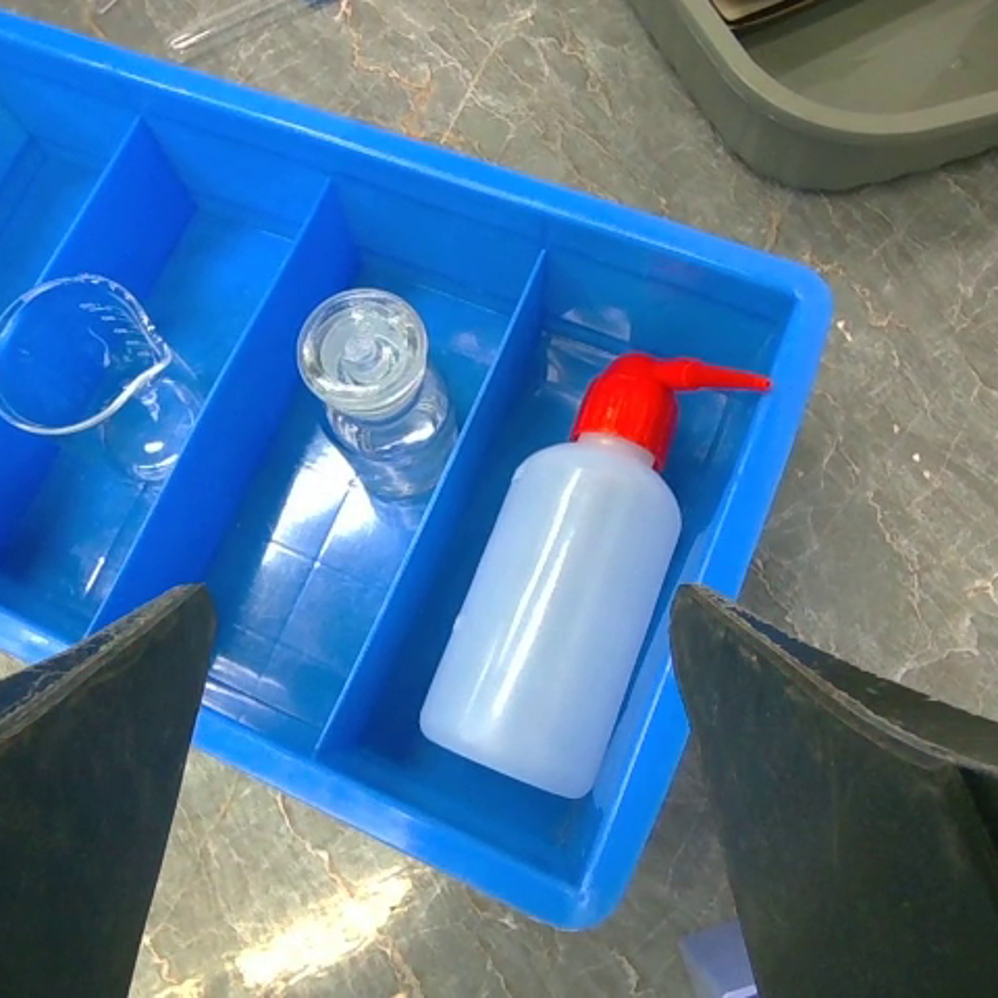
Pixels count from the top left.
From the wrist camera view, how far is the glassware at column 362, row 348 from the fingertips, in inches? 4.3
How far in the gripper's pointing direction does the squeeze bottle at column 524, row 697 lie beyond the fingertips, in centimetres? 3.1
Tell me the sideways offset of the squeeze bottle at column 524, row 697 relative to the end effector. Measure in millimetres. right by 24
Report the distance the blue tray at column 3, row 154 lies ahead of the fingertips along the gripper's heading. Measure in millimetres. 262
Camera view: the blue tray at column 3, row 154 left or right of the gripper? left
